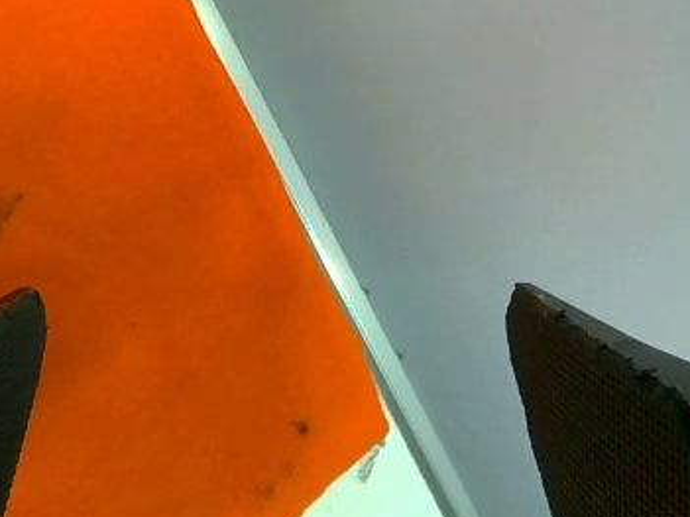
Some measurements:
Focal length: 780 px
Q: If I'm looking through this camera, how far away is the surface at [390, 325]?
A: About 33.5 cm.
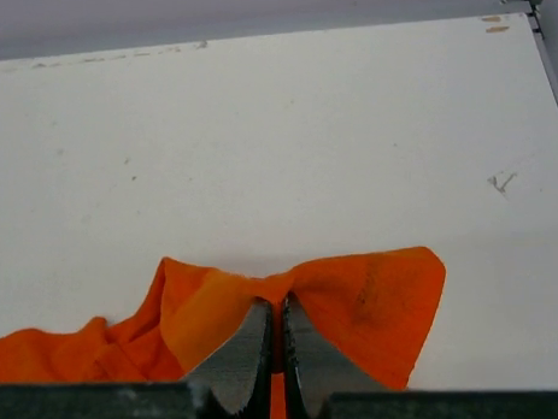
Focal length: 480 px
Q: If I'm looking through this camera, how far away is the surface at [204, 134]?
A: About 60.2 cm.
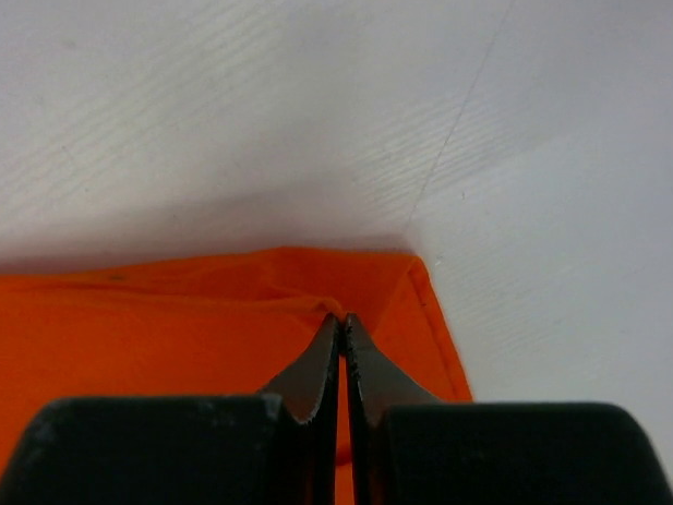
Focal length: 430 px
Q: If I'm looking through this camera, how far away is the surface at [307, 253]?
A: About 18.7 cm.
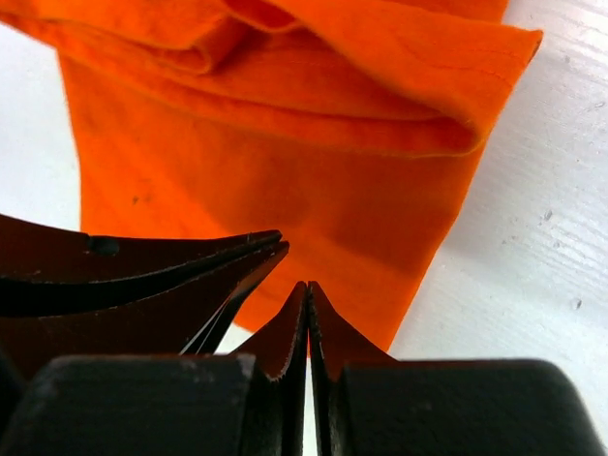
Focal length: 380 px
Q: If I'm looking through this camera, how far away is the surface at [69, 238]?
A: About 9.0 cm.
